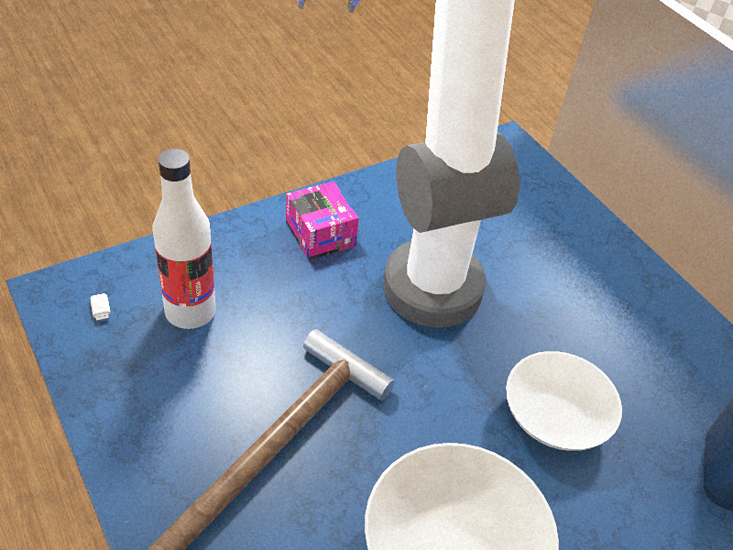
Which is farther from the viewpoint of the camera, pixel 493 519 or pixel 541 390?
pixel 541 390

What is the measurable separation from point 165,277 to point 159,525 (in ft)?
0.865

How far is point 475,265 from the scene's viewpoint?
40.20 inches

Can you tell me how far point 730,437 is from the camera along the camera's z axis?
2.749ft

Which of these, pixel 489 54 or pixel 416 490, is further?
pixel 416 490

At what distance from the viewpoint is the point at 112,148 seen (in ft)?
8.486

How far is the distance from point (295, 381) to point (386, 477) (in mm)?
173

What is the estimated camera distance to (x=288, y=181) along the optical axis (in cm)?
255.3

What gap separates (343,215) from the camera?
1.036 m

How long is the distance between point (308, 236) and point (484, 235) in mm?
247

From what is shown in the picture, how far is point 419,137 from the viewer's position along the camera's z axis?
2.757 metres

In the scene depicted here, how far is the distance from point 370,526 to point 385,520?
0.030 meters

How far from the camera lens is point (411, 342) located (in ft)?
3.198

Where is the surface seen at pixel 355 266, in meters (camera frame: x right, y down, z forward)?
(-0.015, -0.011, 1.050)

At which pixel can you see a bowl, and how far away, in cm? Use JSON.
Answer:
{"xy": [563, 401], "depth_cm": 93.2}

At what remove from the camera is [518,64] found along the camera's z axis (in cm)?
311.2

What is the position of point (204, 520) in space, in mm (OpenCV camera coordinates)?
(-154, 233, 782)

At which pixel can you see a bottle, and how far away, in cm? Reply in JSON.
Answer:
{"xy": [183, 247], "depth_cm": 86.0}

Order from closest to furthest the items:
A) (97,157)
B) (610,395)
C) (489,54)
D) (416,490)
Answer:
(489,54) < (416,490) < (610,395) < (97,157)
